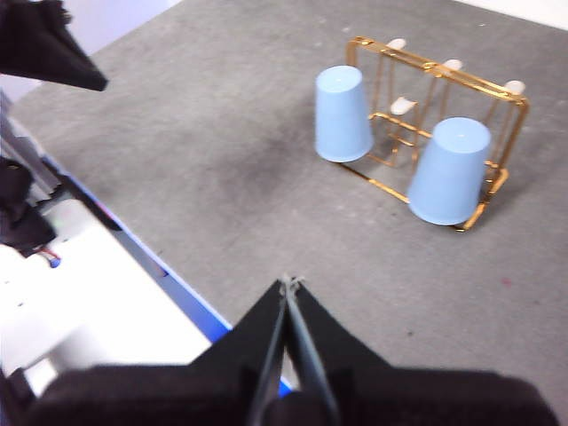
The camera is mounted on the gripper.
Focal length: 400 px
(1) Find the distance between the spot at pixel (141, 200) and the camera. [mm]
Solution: 620 mm, roughly.
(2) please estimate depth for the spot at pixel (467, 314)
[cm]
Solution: The spot at pixel (467, 314) sits about 46.0 cm away.
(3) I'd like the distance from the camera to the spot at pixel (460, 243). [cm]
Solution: Roughly 51.2 cm from the viewpoint.
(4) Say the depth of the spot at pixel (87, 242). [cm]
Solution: Its depth is about 59.2 cm.
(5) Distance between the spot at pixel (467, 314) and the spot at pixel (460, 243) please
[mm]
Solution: roughly 94 mm
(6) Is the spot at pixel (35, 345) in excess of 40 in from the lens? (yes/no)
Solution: no
